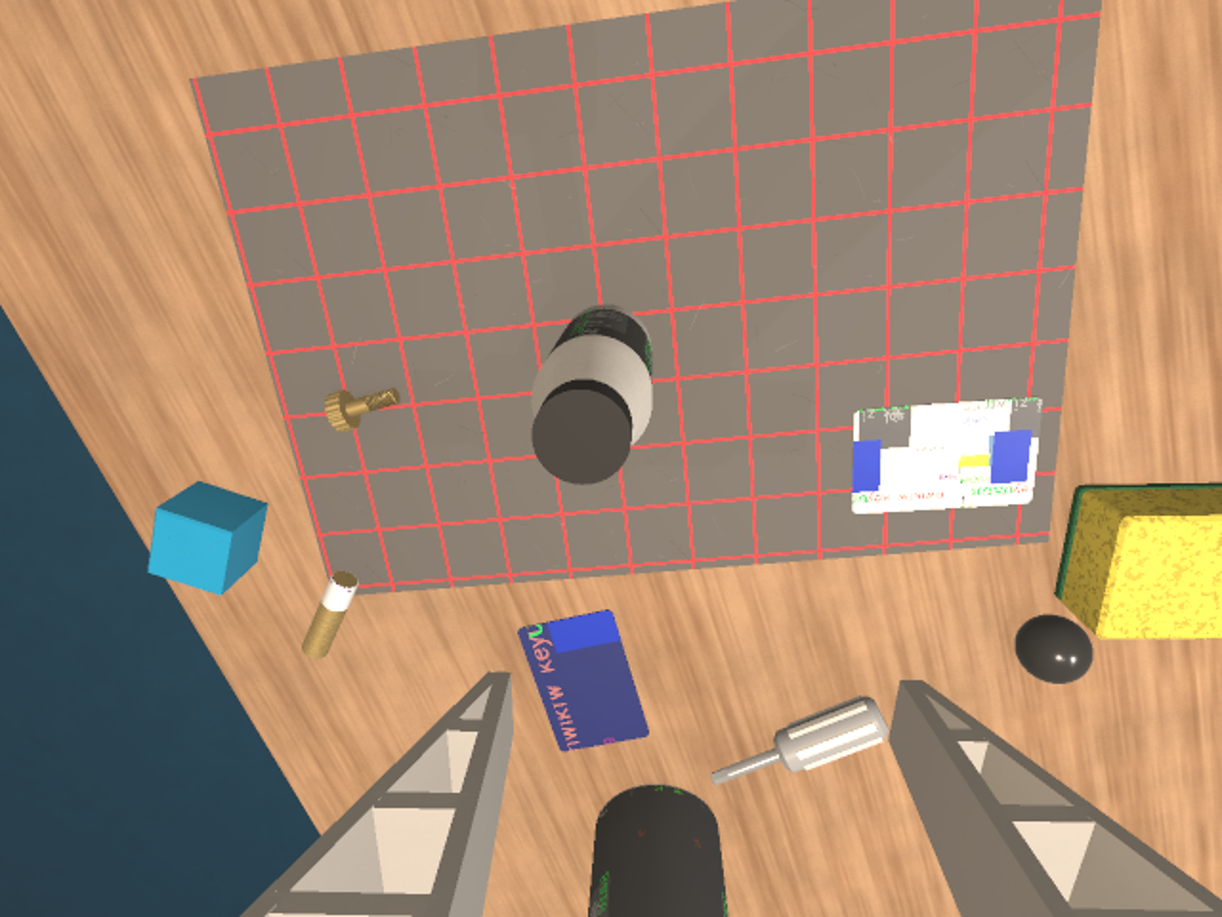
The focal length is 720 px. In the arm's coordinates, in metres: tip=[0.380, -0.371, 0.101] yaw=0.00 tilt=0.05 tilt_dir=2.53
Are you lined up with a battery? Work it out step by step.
Battery: at (329, 614)
Where the gripper would land: (674, 435)
Gap right in the picture ≈ -0.177 m
Gap up in the picture ≈ -0.101 m
Picture right, in the arm's axes = (cos(yaw), sin(yaw)) = (cos(0.00), sin(0.00)) = (1.000, 0.000)
Picture up, in the arm's axes = (-sin(yaw), cos(yaw)) = (0.000, 1.000)
Move = gap right × picture right + gap up × picture up = -0.177 × (1.000, 0.000) + (-0.101) × (0.000, 1.000) = (-0.177, -0.101) m
Goal = tip + move = (0.380, -0.371) + (-0.177, -0.101) = (0.203, -0.472) m
Distance to move = √((-0.177)² + (-0.101)²) = 0.204 m
Lined up (within 0.02 m)? 0.204 ≥ 0.02, so no
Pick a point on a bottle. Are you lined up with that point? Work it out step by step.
Bottle: at (590, 402)
Where the gripper would land: (674, 435)
Gap right in the picture ≈ -0.032 m
Gap up in the picture ≈ 0.052 m
Picture right, in the arm's axes = (cos(yaw), sin(yaw)) = (cos(0.00), sin(0.00)) = (1.000, 0.000)
Picture up, in the arm's axes = (-sin(yaw), cos(yaw)) = (0.000, 1.000)
Move = gap right × picture right + gap up × picture up = -0.032 × (1.000, 0.000) + 0.052 × (0.000, 1.000) = (-0.032, 0.052) m
Goal = tip + move = (0.380, -0.371) + (-0.032, 0.052) = (0.348, -0.319) m
Distance to move = √((-0.032)² + 0.052²) = 0.061 m
Lined up (within 0.02 m)? 0.061 ≥ 0.02, so no
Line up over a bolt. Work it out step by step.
Bolt: at (354, 409)
Where the gripper would land: (674, 435)
Gap right in the picture ≈ -0.152 m
Gap up in the picture ≈ 0.011 m
Picture right, in the arm's axes = (cos(yaw), sin(yaw)) = (cos(0.00), sin(0.00)) = (1.000, 0.000)
Picture up, in the arm's axes = (-sin(yaw), cos(yaw)) = (0.000, 1.000)
Move = gap right × picture right + gap up × picture up = -0.152 × (1.000, 0.000) + 0.011 × (0.000, 1.000) = (-0.152, 0.011) m
Goal = tip + move = (0.380, -0.371) + (-0.152, 0.011) = (0.228, -0.360) m
Distance to move = √((-0.152)² + 0.011²) = 0.152 m
Lined up before the move (within 0.02 m)? 0.152 ≥ 0.02, so no
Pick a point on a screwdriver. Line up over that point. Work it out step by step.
Screwdriver: at (818, 740)
Where the gripper would land: (674, 435)
Gap right in the picture ≈ 0.083 m
Gap up in the picture ≈ -0.162 m
Picture right, in the arm's axes = (cos(yaw), sin(yaw)) = (cos(0.00), sin(0.00)) = (1.000, 0.000)
Picture up, in the arm's axes = (-sin(yaw), cos(yaw)) = (0.000, 1.000)
Move = gap right × picture right + gap up × picture up = 0.083 × (1.000, 0.000) + (-0.162) × (0.000, 1.000) = (0.083, -0.162) m
Goal = tip + move = (0.380, -0.371) + (0.083, -0.162) = (0.463, -0.533) m
Distance to move = √(0.083² + (-0.162)²) = 0.182 m
Lined up before the move (within 0.02 m)? 0.182 ≥ 0.02, so no
